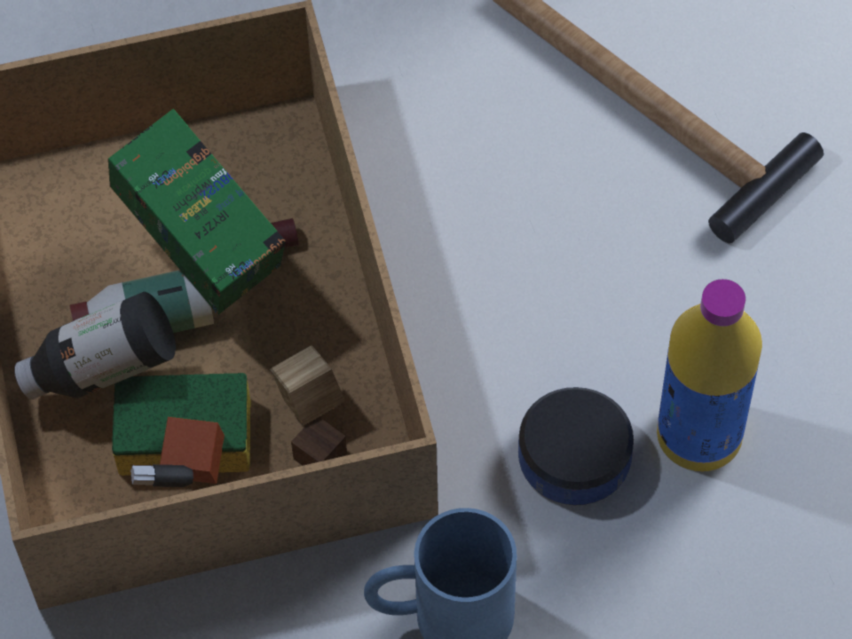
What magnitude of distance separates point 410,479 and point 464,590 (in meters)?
0.10

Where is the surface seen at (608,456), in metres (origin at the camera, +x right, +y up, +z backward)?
(0.134, -0.101, -1.801)

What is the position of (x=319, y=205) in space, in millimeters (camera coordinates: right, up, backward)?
(-84, 91, -1953)

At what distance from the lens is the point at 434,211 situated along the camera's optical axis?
6.403 ft

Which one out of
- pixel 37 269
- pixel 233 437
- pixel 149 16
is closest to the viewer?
pixel 233 437

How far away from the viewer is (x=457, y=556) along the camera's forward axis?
1.77m

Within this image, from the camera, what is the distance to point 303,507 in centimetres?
174.8

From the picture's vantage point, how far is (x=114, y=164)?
5.909ft

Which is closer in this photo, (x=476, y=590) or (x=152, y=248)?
(x=476, y=590)

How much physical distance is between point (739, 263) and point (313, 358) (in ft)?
1.16

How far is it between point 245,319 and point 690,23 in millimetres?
458

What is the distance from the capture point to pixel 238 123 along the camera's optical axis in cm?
199.3

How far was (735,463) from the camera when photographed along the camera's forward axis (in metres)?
1.84

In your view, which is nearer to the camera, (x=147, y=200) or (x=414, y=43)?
(x=147, y=200)

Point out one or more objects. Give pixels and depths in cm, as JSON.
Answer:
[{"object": "hammer", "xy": [679, 122], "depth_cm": 196.2}]

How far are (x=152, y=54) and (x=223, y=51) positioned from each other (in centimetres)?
5.7

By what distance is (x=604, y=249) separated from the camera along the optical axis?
76.04 inches

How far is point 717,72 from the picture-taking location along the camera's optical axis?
201.5 cm
